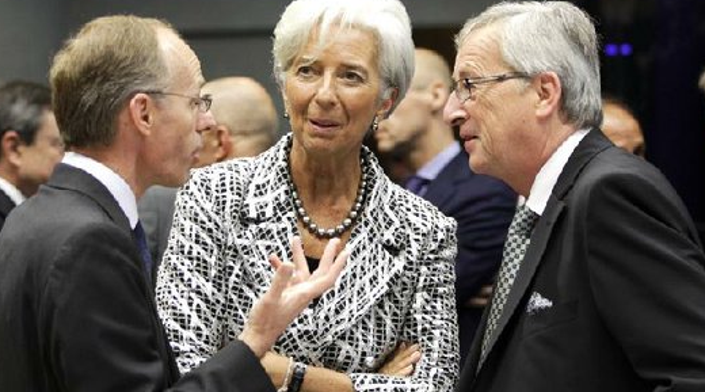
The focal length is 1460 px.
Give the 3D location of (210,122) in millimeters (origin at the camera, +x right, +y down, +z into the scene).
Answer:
(-291, -150, 2999)

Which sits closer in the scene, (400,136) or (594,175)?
(594,175)

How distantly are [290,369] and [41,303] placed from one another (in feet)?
2.32

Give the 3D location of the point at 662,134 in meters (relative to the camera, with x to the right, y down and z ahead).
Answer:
(1.45, -0.28, 6.88)

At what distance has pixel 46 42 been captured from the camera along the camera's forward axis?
7238mm

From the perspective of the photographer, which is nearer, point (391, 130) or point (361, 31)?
point (361, 31)

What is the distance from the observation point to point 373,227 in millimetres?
3133

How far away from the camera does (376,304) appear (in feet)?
10.1

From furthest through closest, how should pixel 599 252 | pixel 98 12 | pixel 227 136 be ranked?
pixel 98 12 > pixel 227 136 > pixel 599 252

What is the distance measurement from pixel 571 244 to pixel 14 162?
333cm

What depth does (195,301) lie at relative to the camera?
299 centimetres

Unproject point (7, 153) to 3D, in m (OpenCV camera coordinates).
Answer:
(-1.31, -0.16, 5.52)

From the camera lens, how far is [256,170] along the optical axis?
318cm

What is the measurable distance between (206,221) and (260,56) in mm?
4587

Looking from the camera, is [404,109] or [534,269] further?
[404,109]

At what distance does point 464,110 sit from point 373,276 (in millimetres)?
398

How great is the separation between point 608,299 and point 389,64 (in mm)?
865

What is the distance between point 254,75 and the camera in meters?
7.57

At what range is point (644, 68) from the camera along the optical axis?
274 inches

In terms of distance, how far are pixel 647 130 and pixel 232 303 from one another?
4.23m

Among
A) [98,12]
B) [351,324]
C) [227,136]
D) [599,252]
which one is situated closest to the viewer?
[599,252]

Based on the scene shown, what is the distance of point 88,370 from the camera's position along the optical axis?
230 cm

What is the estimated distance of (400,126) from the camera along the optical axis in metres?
5.01
